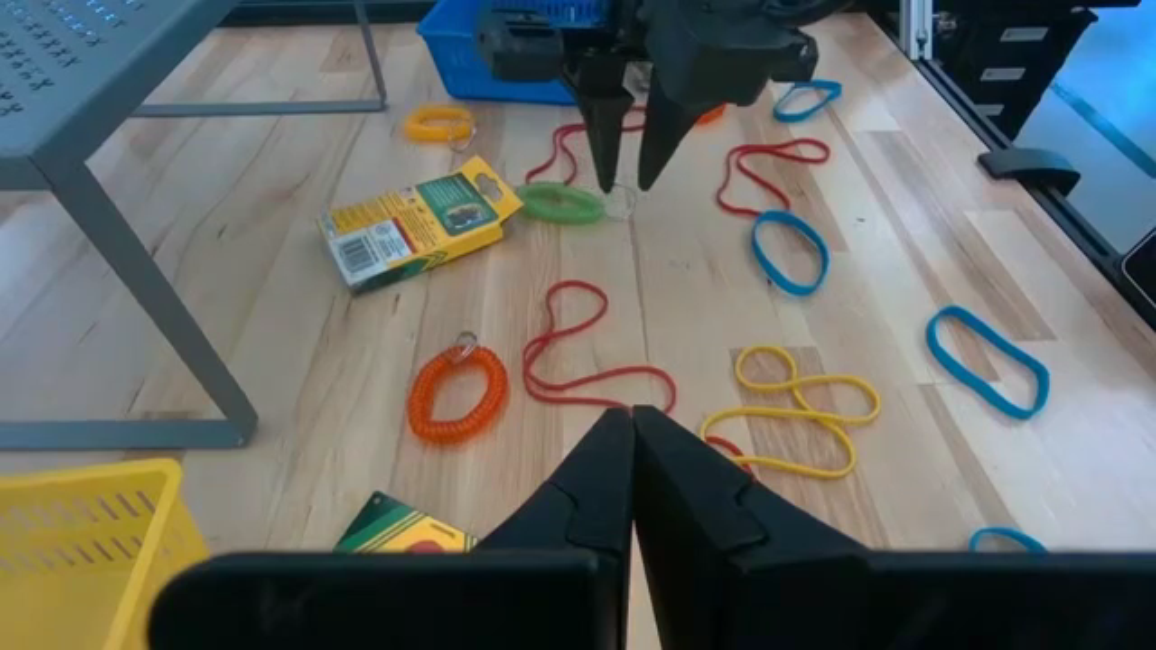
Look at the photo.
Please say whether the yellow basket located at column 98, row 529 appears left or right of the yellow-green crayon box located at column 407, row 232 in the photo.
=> Left
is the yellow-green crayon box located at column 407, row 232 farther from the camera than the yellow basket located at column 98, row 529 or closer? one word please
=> Farther
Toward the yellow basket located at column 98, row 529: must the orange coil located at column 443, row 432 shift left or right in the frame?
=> Left
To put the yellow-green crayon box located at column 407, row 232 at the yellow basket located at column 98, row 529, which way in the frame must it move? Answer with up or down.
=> Down
